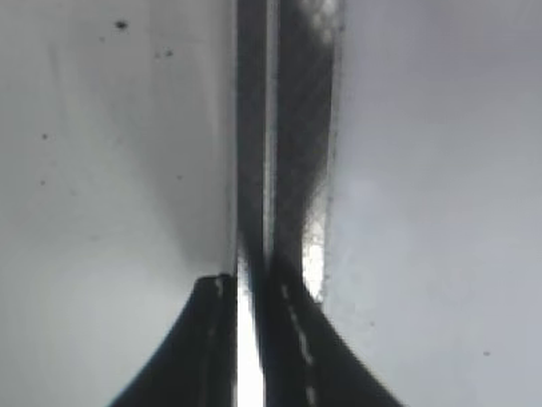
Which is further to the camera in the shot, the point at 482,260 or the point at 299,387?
the point at 482,260

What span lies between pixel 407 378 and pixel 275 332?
5.0 centimetres

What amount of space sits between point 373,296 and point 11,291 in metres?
0.067

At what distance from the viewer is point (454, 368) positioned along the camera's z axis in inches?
5.38

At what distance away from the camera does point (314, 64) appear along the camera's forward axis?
0.104 m

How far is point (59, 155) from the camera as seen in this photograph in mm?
108

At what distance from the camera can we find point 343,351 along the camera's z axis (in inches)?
3.64

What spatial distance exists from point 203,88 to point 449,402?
8.4cm

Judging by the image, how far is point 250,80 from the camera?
0.342ft

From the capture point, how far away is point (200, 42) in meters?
0.101

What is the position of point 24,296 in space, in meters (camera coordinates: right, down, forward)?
(-0.046, 0.017, 0.122)

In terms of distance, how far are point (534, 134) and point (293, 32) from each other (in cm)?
4.5

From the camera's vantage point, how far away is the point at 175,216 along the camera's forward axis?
0.376 ft

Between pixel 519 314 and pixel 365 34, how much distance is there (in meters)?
0.065

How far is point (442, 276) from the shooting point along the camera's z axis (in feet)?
0.413

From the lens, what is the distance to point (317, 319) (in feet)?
0.331

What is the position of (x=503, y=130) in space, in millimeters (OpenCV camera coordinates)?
(39, -12, 113)

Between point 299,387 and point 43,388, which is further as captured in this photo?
point 43,388

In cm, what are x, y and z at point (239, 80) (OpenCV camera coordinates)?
(-0.5, -2.0, 10.4)

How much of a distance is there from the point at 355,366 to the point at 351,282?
3.5 centimetres
